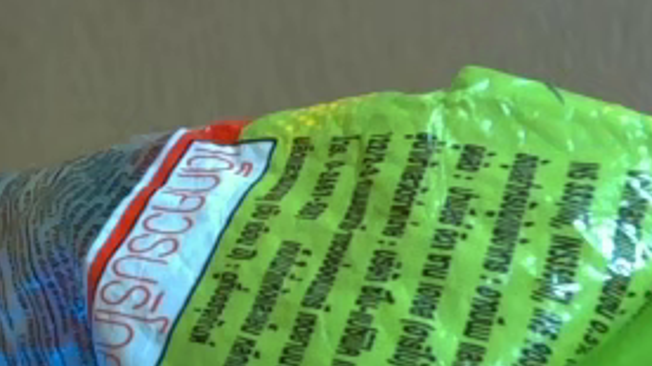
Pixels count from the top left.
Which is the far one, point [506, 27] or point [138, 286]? Point [506, 27]
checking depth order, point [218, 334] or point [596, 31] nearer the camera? Point [218, 334]
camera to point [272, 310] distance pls 3.2 inches
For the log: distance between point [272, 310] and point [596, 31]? 4.7 inches
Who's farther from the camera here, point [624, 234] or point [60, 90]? Point [60, 90]
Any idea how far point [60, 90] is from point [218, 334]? 5.0 inches
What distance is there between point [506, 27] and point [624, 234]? 3.9 inches
